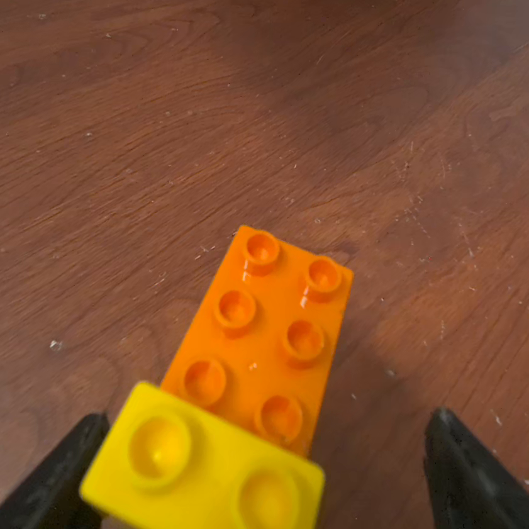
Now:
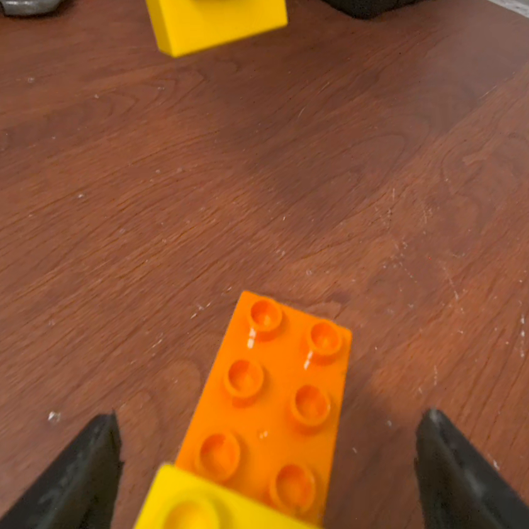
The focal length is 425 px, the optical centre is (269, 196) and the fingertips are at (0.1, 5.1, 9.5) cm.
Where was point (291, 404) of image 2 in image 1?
[283, 338]
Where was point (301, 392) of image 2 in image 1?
[294, 326]
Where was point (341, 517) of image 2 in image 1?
[334, 461]
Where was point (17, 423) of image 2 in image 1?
[20, 349]
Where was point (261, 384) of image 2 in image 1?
[253, 316]
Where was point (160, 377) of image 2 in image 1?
[161, 314]
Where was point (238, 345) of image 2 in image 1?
[232, 276]
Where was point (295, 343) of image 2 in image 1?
[292, 279]
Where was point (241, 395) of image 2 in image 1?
[231, 325]
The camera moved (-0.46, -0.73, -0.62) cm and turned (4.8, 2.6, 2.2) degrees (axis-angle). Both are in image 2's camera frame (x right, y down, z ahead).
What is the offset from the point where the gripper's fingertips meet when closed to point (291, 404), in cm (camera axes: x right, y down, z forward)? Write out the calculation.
Match in image 1: (283, 338)
Lens distortion: small, but non-square pixels can throw off triangulation
Depth ~ 8.4 cm
Right of the camera ~ 0.4 cm
Down from the camera ~ 3.9 cm
Offset = (right, down, depth) - fingertips = (0.4, 3.9, 8.4) - (0.1, 5.1, 9.5) = (0.3, -1.2, -1.1) cm
Between the fingers? maybe
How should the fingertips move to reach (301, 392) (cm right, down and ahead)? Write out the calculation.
Match in image 1: (294, 326)
Lens distortion: small, but non-square pixels can throw off triangulation
Depth ~ 8.8 cm
Right of the camera ~ 0.7 cm
Down from the camera ~ 3.8 cm
Offset = (right, down, depth) - fingertips = (0.7, 3.8, 8.8) - (0.1, 5.1, 9.5) = (0.6, -1.3, -0.7) cm
Between the fingers? maybe
